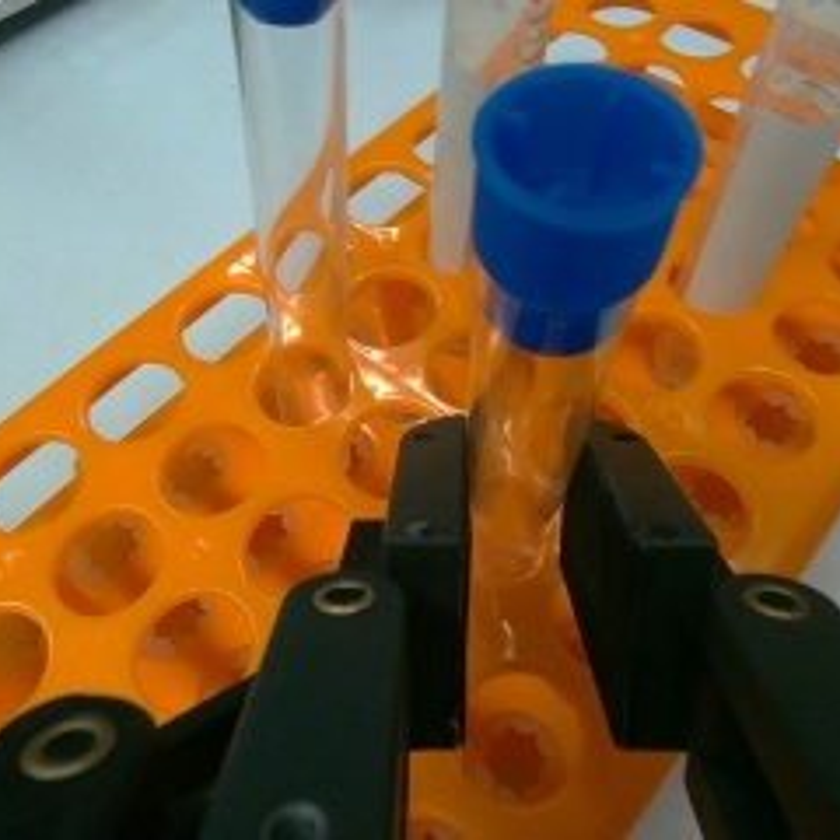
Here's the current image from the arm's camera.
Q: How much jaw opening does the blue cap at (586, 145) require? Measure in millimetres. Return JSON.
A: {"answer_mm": 14}
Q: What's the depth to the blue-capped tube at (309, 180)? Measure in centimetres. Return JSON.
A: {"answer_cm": 10.7}
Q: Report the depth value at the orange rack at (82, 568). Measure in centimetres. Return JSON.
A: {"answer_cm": 12.4}
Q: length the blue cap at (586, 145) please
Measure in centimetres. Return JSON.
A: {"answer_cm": 2.1}
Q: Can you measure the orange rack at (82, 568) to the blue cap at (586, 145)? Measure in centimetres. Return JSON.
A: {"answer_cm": 10.8}
